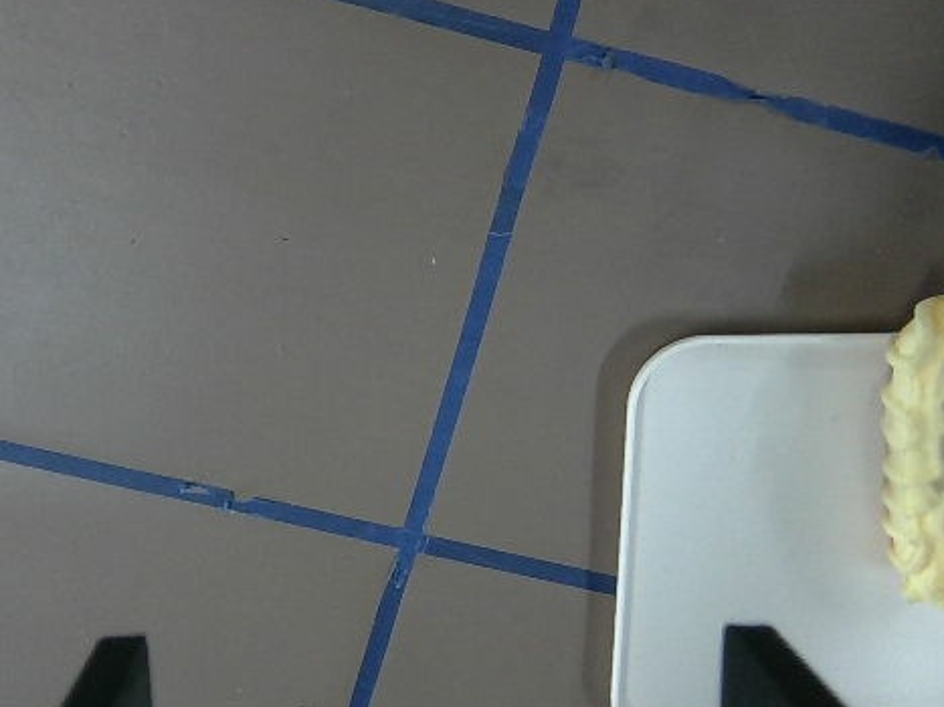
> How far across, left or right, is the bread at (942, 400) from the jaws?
0.234 meters right
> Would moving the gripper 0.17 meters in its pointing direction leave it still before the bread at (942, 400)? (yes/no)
Yes
